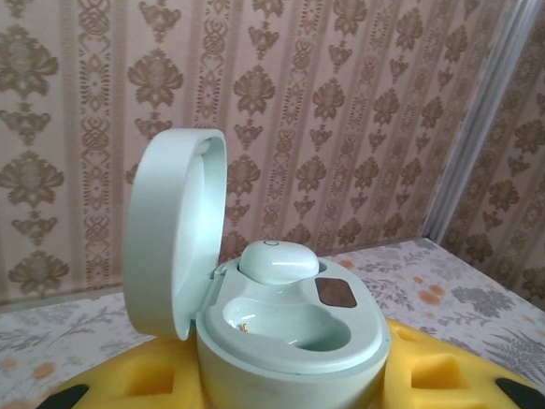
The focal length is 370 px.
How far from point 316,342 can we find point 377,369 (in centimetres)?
1.4

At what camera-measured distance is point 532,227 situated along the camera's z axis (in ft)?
2.437

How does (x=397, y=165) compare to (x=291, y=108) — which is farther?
(x=397, y=165)

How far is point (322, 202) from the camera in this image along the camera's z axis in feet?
2.334

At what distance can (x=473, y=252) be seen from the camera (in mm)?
858

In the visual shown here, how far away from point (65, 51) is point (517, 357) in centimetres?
74.4

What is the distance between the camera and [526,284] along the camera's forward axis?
29.83 inches

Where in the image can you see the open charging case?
(290, 343)

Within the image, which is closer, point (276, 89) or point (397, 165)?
point (276, 89)

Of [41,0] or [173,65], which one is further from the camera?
[173,65]

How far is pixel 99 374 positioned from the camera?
0.065 m

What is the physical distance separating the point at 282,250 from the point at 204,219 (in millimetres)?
24

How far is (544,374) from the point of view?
52.2 centimetres

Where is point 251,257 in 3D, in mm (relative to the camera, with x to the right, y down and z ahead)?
(-5, 13, 91)

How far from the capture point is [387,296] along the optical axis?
63.5 cm

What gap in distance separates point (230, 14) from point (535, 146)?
2.172 ft

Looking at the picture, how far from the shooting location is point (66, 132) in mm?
444

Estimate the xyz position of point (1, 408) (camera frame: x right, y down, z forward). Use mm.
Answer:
(-260, 195, 353)
